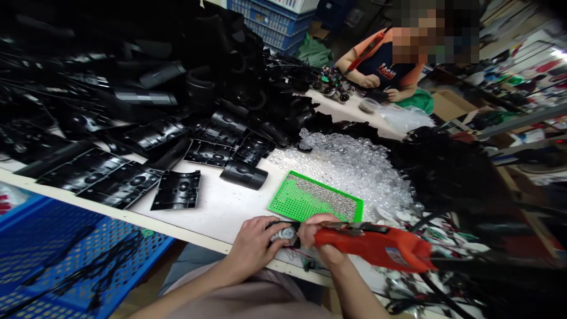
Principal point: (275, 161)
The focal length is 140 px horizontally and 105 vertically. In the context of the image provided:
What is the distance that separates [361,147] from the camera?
469mm

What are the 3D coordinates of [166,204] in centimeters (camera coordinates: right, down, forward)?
(-22.4, 11.8, 28.9)

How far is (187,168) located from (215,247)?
0.242m

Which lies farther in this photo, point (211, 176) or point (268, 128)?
point (268, 128)

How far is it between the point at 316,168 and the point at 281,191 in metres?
0.169

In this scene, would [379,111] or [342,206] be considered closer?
[342,206]

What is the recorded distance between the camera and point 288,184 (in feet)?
1.311

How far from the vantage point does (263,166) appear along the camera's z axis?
16.53 inches

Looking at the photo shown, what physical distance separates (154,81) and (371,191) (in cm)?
71.4

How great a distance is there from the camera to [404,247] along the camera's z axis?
114 millimetres

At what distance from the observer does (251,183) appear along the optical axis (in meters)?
0.358

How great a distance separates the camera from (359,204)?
1.351 ft

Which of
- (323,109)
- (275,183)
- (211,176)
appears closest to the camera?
(211,176)

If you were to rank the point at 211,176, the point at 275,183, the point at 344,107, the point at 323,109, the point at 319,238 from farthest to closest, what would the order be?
1. the point at 344,107
2. the point at 323,109
3. the point at 275,183
4. the point at 211,176
5. the point at 319,238

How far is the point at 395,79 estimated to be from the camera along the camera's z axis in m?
0.886

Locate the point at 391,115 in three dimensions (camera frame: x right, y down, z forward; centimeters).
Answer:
(64.8, -33.7, 78.6)

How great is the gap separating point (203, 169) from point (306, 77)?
76.5cm

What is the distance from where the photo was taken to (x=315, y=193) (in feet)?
1.320

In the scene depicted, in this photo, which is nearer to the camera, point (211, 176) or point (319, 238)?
point (319, 238)

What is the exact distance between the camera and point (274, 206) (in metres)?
0.357

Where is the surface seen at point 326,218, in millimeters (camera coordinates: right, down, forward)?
(73, 107, 200)

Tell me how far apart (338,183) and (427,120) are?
84.4 cm

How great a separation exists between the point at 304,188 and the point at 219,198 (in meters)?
0.230
